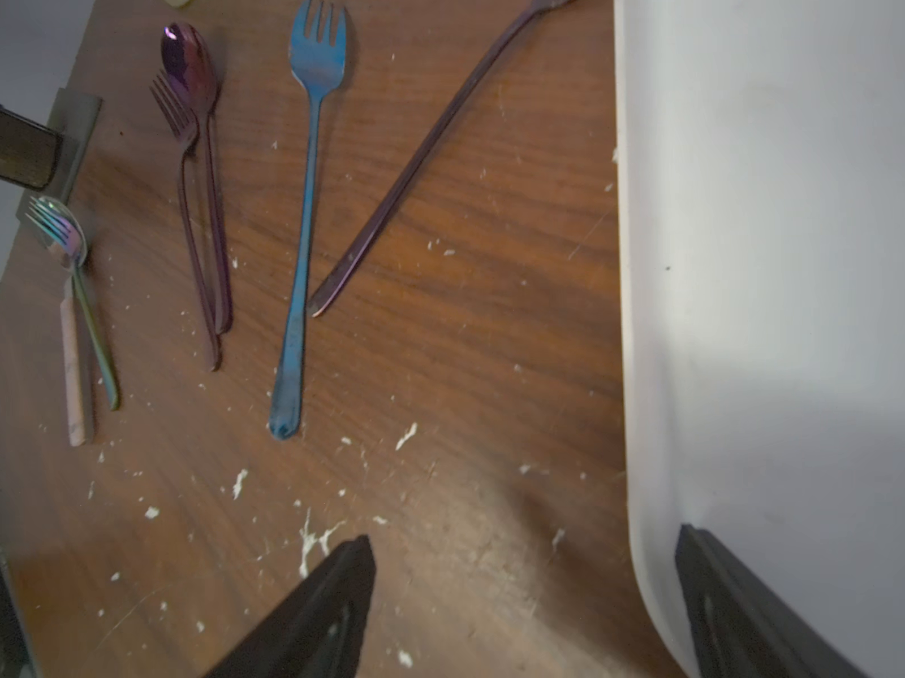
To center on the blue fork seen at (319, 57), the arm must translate left.
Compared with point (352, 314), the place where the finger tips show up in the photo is lower.
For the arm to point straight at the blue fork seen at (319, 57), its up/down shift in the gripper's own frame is 12.3 cm up.
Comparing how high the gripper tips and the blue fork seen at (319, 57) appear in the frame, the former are lower.
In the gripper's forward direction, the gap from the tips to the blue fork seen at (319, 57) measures 17.3 cm.
